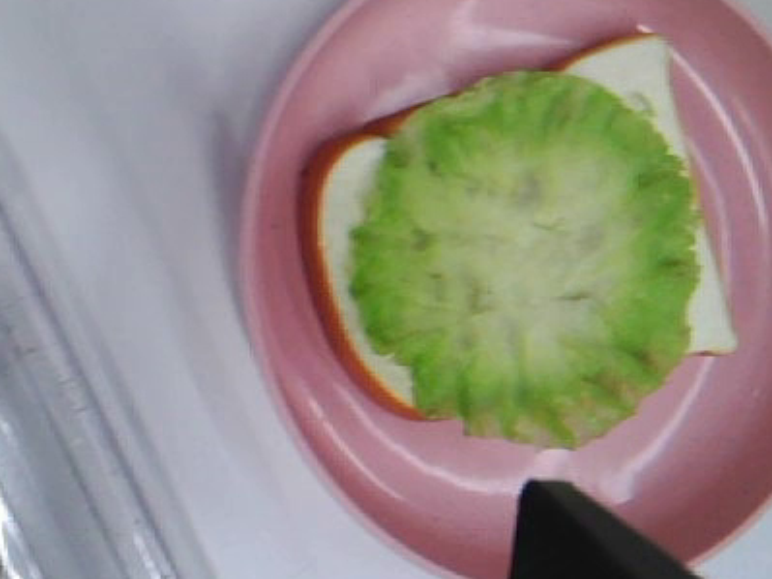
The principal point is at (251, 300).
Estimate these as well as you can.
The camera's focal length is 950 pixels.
**Question:** vector from the fingertips to the white bread slice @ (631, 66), camera axes (x right, y down, z forward), in cm?
**Answer:** (12.1, -10.6, 18.6)

